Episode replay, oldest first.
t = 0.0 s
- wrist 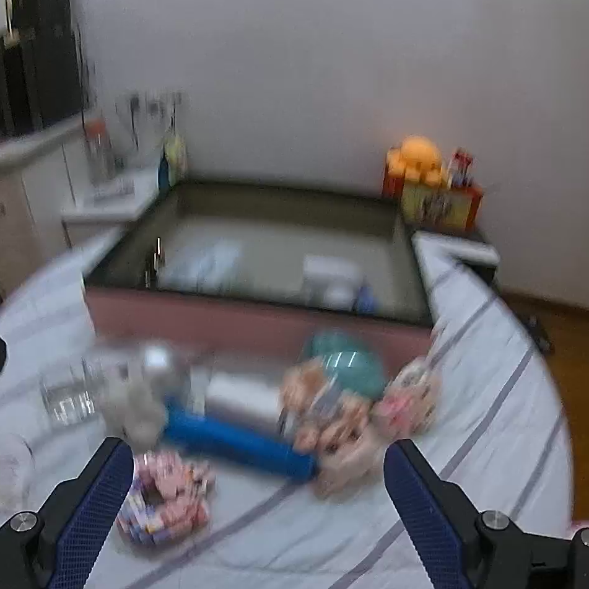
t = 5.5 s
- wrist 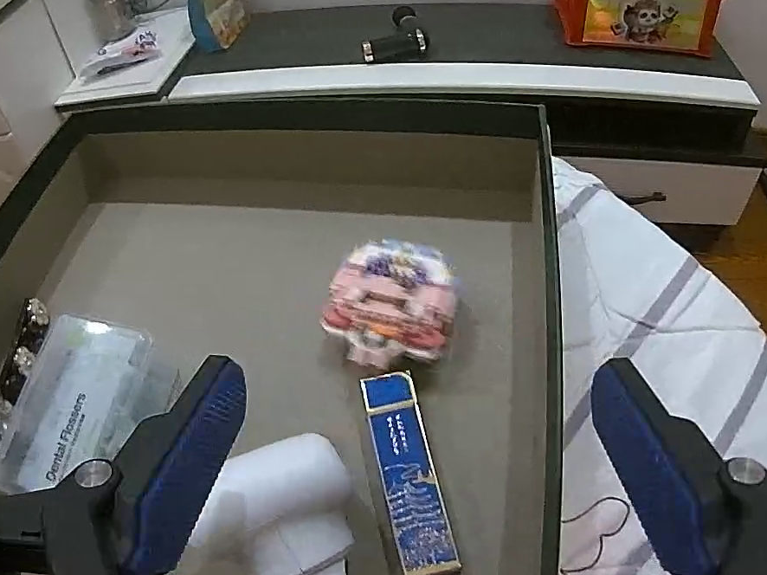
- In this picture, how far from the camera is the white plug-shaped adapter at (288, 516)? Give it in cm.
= 13.3
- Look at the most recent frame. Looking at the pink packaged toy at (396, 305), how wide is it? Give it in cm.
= 5.3
